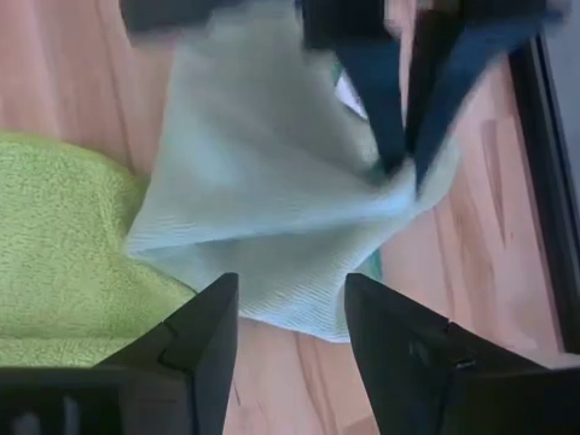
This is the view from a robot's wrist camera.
Q1. Euclidean distance, fingertips → the sage green towel at x=7, y=288 (inches)? No need to be exact. Return JSON.
A1. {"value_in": 7}

